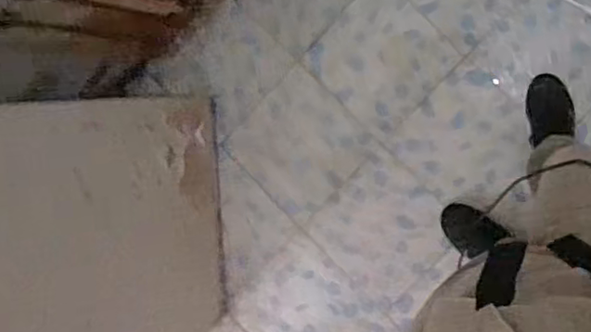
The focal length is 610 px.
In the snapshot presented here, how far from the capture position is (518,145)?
1.455 metres

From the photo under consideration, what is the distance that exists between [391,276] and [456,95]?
482 mm

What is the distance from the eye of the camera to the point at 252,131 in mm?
1620

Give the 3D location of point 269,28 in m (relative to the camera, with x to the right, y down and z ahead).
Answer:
(-0.065, -0.361, 1.579)

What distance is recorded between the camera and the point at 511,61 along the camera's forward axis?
142.9cm

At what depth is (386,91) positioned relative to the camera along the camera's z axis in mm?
1522

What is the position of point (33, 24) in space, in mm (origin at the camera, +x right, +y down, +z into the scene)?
(-457, -254, 1118)

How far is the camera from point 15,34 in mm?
1104

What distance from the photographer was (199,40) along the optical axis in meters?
1.587

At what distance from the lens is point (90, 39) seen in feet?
4.128

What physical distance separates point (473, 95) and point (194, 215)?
0.742 m

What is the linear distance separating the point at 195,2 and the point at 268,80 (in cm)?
33.0

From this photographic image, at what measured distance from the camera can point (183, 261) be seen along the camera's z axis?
1524 millimetres

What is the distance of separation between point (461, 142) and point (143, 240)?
770mm

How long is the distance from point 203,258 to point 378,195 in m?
0.461

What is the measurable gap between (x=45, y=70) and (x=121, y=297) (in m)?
0.498

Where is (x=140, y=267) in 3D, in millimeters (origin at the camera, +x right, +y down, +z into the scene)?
(-330, 214, 1415)

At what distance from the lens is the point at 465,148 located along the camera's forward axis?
1.482 m
